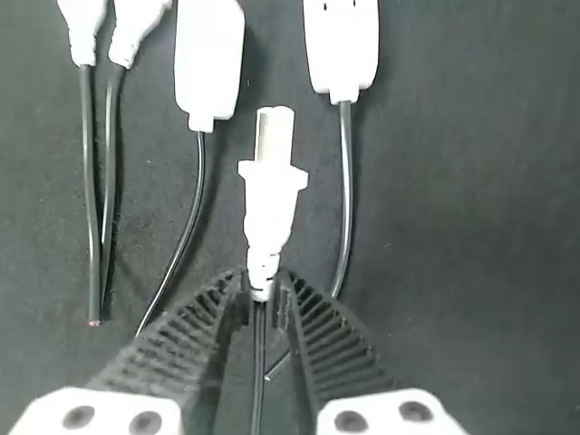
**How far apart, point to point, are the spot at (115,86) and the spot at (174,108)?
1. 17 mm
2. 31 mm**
2

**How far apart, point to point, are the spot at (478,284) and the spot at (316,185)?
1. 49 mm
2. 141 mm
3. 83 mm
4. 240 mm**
3

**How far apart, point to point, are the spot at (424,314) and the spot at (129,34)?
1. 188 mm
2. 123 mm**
1

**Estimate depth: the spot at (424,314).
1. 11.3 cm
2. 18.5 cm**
2

